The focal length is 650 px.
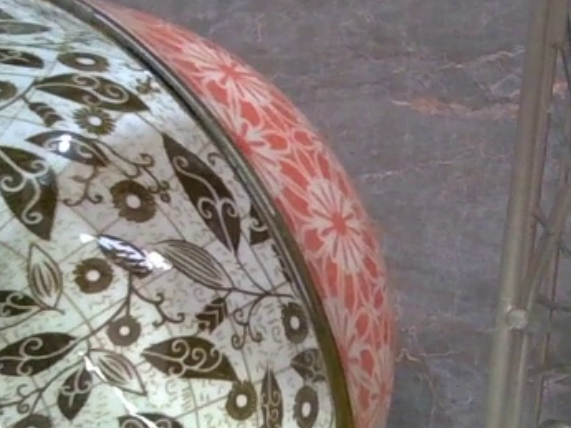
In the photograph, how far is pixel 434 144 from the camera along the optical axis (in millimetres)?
416

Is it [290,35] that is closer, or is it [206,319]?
[206,319]

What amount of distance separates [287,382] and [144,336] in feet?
0.129

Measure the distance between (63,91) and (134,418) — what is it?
0.255 ft

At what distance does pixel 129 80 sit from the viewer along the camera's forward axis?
12.8 cm

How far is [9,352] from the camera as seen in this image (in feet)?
0.520

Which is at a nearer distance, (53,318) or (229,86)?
(229,86)

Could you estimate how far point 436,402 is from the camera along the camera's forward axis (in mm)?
382

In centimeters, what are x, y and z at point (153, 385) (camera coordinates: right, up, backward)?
(-3.2, -4.2, -15.9)

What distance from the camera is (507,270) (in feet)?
0.489

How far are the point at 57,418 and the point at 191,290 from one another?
0.044 m

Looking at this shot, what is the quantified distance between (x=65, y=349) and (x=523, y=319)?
110 mm

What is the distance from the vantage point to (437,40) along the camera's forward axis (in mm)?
430

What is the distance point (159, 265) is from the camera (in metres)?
0.159

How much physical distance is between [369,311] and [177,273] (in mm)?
75

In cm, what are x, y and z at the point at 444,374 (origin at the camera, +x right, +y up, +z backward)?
(9.6, -9.7, -38.2)

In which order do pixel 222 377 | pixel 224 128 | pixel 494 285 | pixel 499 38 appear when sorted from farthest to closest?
pixel 499 38
pixel 494 285
pixel 222 377
pixel 224 128

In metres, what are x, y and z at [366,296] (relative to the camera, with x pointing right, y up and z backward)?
(0.012, -0.012, -0.093)

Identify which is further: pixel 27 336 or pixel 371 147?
pixel 371 147

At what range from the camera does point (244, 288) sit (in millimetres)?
151

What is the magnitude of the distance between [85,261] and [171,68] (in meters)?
0.088

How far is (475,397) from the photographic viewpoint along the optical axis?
37.0 centimetres

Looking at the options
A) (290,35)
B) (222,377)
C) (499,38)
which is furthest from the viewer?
(290,35)
